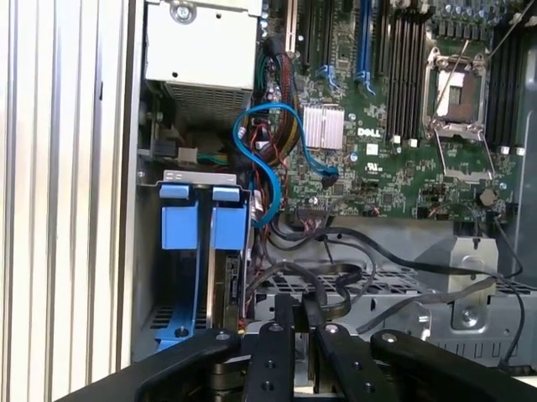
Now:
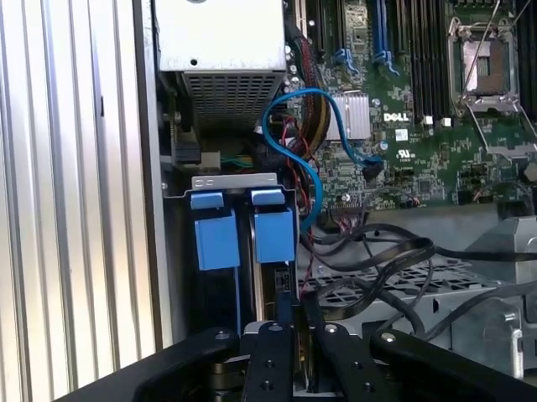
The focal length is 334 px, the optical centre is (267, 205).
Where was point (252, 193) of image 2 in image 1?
[214, 189]
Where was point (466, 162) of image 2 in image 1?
[429, 181]
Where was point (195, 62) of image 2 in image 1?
[176, 74]
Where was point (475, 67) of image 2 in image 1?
[447, 95]
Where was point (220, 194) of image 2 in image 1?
[186, 187]
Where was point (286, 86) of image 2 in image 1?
[270, 93]
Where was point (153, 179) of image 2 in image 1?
[130, 169]
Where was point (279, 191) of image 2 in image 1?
[237, 190]
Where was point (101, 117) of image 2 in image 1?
[100, 102]
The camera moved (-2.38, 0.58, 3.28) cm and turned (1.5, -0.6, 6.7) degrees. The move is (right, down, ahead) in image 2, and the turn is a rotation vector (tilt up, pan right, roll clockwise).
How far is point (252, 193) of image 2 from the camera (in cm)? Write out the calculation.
In image 1: (214, 189)
Lens distortion: small
Without the rotation = (214, 189) rotated by (-1.5, 0.6, -6.7) degrees = (217, 204)
Disparity in x = 217 − 252 = -35 px
Pixels from centre = 217 − 267 = -50 px
Depth = (focal length × move right − pixels from centre × move ahead) ÷ disparity = (334 × (-2.38) − (-50) × 3.28) ÷ (-35) = (-794.92 − (-164)) ÷ (-35) = -630.92 ÷ (-35) = 18.0 cm
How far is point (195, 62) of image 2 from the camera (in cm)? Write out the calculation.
In image 1: (176, 74)
Lens distortion: small
Without the rotation = (176, 74) rotated by (-1.5, 0.6, -6.7) degrees = (167, 95)
Disparity in y = 95 − 62 = 33 px
Pixels from centre = 95 − 205 = -110 px
Depth = (focal length × move down − pixels from centre × move ahead) ÷ disparity = (334 × 0.58 − (-110) × 3.28) ÷ 33 = (193.72 − (-360.8)) ÷ 33 = 554.52 ÷ 33 = 16.8 cm
